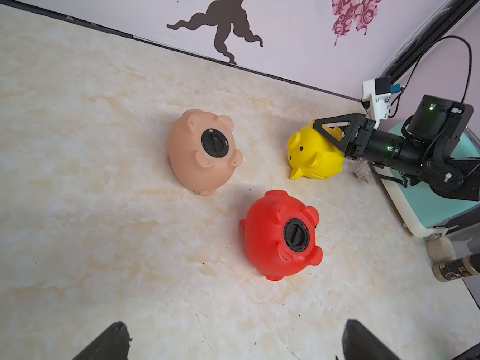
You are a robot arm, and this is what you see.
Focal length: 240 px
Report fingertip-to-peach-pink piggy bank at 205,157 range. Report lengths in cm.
26 cm
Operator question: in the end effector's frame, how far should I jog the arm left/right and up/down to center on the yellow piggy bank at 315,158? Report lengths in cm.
15 cm to the right; 5 cm down
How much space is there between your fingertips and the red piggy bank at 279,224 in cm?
23 cm
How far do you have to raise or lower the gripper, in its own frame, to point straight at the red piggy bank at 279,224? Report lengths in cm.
8 cm down
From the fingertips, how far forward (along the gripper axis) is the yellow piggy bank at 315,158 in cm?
37 cm
